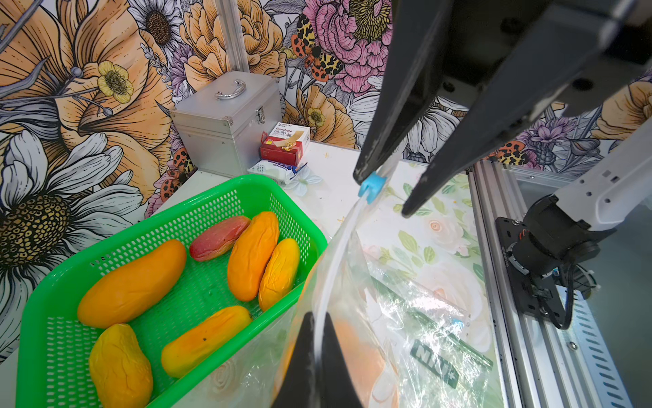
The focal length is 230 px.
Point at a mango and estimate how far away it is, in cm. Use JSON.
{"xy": [132, 288], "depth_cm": 35.1}
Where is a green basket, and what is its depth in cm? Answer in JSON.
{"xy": [57, 342], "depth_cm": 29.6}
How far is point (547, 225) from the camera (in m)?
0.36
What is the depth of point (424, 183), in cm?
10.3
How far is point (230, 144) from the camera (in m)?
0.53
